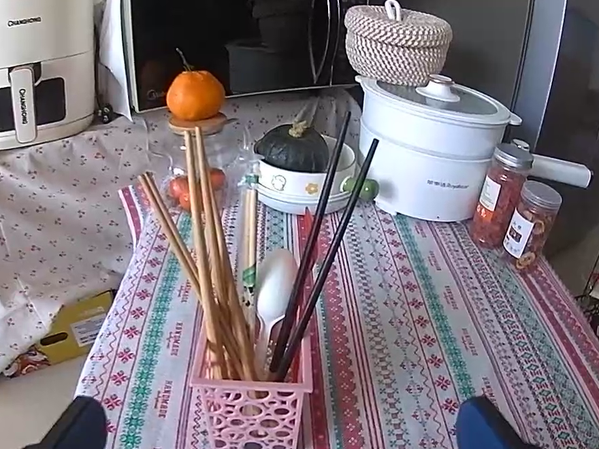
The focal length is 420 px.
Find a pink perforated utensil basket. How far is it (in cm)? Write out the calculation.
Position in the image: (250, 418)
Endpoints: (198, 393), (306, 396)
Size in pixels = sqrt((306 - 198)^2 + (396 - 393)^2) = 108 px
Actual size: about 7.1 cm
Distance = focal length * actual size / size in pixels = 420 * 7.1 / 108 = 27.6 cm
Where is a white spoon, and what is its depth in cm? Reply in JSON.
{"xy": [277, 271], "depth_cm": 29.7}
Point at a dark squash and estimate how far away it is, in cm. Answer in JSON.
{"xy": [296, 145], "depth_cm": 54.6}
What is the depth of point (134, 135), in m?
0.647
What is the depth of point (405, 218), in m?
0.598
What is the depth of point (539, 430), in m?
0.324
